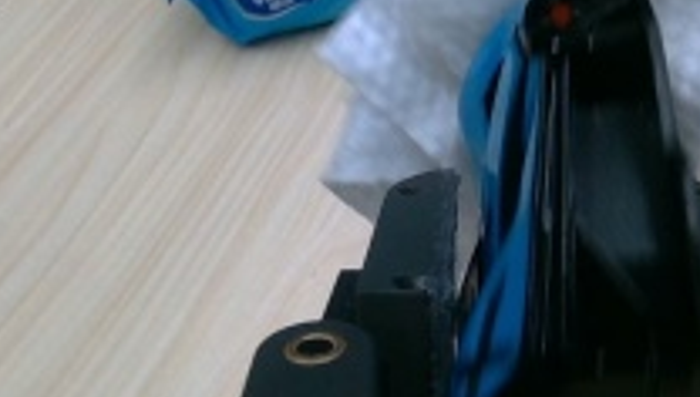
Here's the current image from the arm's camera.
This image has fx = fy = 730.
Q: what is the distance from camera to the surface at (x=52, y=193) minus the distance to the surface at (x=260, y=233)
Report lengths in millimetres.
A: 40
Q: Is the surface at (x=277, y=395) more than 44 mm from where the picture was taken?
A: yes
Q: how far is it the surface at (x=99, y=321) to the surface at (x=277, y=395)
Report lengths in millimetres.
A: 211
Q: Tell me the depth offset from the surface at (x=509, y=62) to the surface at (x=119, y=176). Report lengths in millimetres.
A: 218
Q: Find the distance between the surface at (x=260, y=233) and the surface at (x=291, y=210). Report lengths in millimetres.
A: 13
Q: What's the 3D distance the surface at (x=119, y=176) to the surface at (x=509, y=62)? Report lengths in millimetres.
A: 242
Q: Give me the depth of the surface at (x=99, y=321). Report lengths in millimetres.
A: 262
